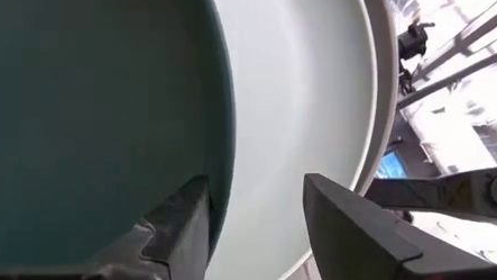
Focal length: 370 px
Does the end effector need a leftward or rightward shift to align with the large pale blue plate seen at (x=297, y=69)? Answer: right
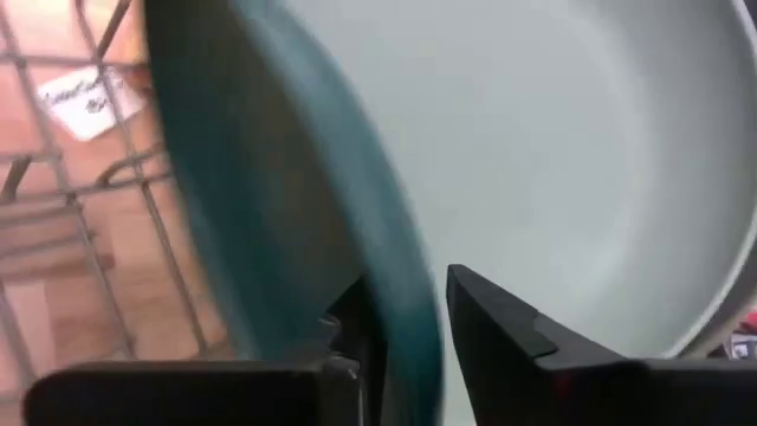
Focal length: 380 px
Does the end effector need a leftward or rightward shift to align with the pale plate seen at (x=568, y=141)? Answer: right
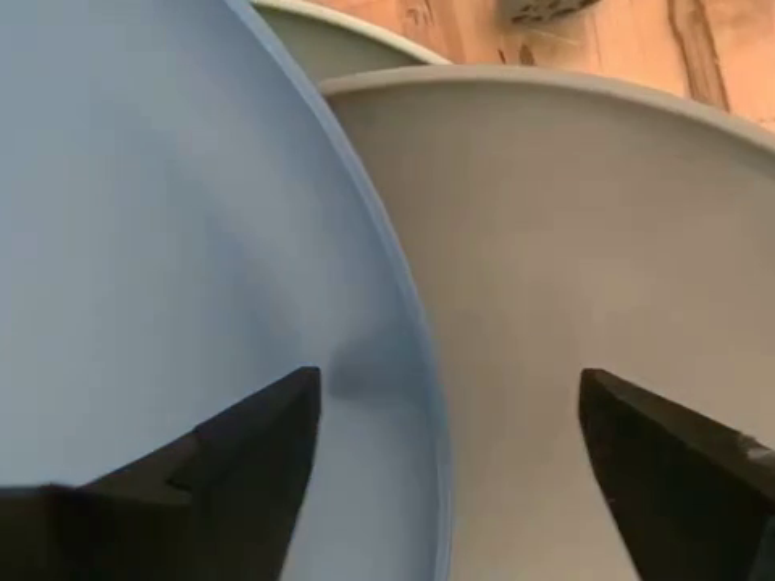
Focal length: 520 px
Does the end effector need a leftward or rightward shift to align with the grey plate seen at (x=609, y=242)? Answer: right
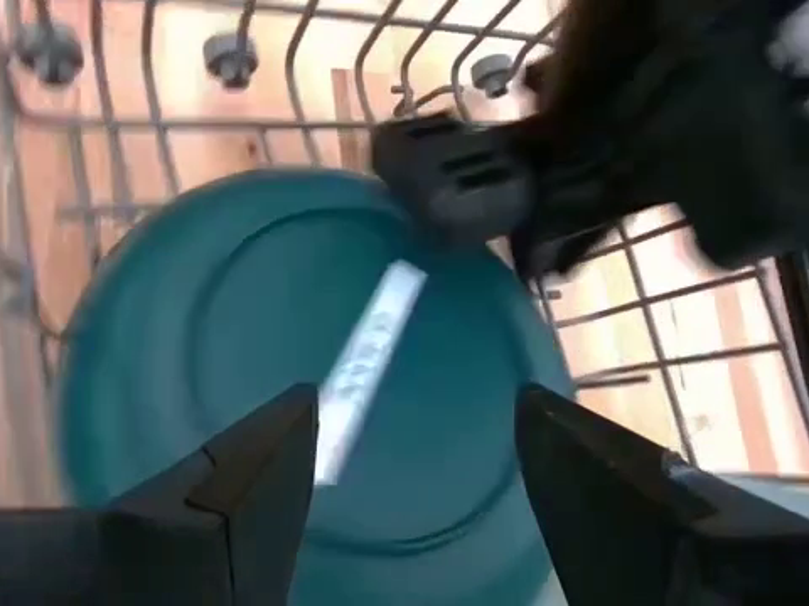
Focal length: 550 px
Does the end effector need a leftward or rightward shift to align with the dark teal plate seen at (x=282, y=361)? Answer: left
